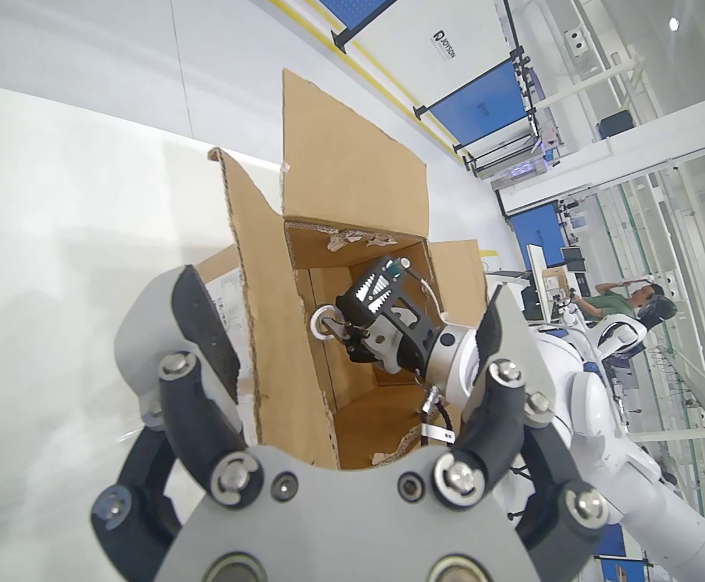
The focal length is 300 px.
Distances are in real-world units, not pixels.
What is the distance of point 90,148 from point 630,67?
673.0 centimetres

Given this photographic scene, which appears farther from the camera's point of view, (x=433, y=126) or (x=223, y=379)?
(x=433, y=126)

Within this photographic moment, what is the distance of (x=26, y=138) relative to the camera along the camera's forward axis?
242 millimetres

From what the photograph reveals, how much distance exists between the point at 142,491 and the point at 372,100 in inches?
106.85

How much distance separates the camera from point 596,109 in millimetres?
4567

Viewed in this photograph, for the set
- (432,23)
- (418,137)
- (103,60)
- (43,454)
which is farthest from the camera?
(418,137)

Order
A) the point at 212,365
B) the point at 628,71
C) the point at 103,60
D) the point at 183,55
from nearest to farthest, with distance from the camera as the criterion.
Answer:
the point at 212,365
the point at 103,60
the point at 183,55
the point at 628,71

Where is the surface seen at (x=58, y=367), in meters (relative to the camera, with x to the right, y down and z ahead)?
(-0.247, 0.064, 0.238)

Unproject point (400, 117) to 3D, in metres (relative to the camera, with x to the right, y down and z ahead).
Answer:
(0.439, -1.585, 2.662)

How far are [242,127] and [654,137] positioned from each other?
5.890m

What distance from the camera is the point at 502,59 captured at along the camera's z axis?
2472mm

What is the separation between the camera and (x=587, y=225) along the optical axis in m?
5.009

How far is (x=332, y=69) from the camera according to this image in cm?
191.6

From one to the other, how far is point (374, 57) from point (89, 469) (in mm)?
2902

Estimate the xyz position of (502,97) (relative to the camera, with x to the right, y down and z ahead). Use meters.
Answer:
(1.544, -1.996, 2.960)

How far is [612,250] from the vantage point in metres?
4.885

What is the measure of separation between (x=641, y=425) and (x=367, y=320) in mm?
7009

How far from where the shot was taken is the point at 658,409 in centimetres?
468.7

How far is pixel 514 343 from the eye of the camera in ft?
0.311

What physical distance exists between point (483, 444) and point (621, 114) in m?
6.563

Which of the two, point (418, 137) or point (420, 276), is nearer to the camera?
point (420, 276)

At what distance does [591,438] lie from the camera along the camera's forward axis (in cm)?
24.3

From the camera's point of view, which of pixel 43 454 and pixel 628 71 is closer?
pixel 43 454
